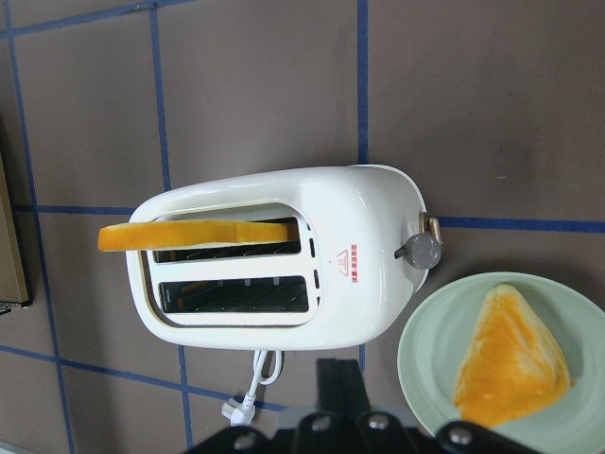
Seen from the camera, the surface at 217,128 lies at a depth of 0.489 meters.
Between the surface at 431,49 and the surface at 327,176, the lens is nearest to the surface at 327,176.
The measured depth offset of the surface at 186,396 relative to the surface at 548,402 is 0.217 meters.
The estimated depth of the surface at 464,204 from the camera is 0.405 meters.
